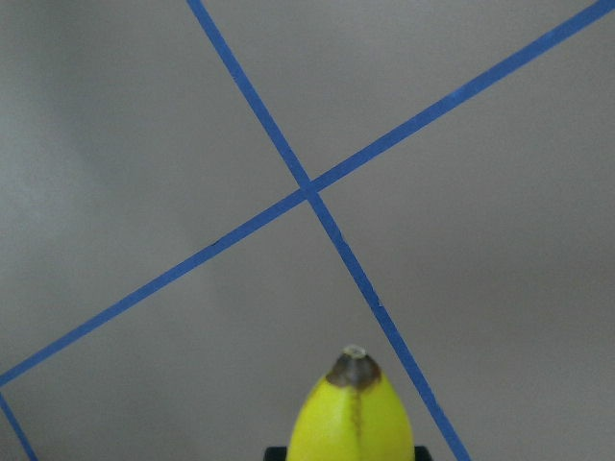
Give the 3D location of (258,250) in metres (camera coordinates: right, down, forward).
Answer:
(-0.040, 0.017, 0.362)

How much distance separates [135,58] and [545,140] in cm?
32.1

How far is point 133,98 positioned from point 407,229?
0.252 meters

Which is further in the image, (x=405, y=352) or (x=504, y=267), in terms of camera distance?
(x=405, y=352)

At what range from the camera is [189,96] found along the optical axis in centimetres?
36.0

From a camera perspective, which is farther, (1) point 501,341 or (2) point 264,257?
(2) point 264,257

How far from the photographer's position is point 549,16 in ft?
0.943

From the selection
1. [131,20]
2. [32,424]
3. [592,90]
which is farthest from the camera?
[32,424]

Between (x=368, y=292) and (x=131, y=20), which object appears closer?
(x=368, y=292)

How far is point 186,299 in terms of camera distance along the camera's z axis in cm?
38.6

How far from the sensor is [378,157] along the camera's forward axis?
32.8cm

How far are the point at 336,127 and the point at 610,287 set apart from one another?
0.719 ft

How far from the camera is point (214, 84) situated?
0.353m

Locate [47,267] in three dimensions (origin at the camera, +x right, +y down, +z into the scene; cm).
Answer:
(-24.8, 3.7, 42.1)

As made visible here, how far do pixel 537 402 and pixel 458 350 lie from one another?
0.066 m

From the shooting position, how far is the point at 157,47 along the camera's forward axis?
0.362 m

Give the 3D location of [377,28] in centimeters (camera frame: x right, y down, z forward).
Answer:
(4.9, -14.3, 31.6)

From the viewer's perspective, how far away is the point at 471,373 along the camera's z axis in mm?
330

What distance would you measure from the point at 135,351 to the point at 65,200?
15.3 centimetres

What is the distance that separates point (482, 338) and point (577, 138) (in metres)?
0.152

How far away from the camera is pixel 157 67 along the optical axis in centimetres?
36.4

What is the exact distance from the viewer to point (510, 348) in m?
0.320

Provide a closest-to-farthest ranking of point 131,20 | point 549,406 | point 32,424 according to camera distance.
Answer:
1. point 549,406
2. point 131,20
3. point 32,424
